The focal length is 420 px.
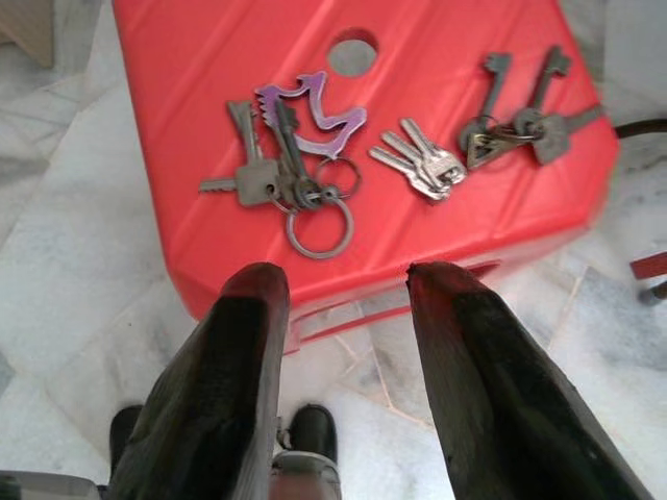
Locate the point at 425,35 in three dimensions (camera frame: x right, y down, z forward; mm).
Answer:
(54, -120, 240)

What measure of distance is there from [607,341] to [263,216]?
63.3 cm

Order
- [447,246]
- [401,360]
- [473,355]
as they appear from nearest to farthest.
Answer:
[473,355]
[447,246]
[401,360]

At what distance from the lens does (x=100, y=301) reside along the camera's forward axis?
2.134 ft

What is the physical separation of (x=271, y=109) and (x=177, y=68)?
63 millimetres

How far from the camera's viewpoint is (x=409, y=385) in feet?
2.030

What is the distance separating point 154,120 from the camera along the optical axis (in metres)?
0.237

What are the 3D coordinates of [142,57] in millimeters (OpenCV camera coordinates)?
(-111, -110, 245)

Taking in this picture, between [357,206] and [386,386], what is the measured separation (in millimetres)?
463

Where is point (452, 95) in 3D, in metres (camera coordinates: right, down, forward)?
(0.067, -0.084, 0.233)

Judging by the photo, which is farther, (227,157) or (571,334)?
(571,334)

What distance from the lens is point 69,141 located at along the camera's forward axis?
27.71 inches

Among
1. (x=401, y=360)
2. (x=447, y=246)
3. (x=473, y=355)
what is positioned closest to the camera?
(x=473, y=355)

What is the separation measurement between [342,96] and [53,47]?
2.462ft

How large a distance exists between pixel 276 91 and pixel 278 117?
0.057ft

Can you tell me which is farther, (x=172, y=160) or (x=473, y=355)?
(x=172, y=160)

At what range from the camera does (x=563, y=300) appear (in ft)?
2.111

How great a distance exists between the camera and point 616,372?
2.055 feet

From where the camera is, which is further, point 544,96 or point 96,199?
point 96,199

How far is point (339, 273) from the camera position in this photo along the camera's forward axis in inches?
8.53

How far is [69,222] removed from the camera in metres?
0.676

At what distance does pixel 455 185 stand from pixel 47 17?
2.740 feet

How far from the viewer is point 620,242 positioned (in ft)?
2.160
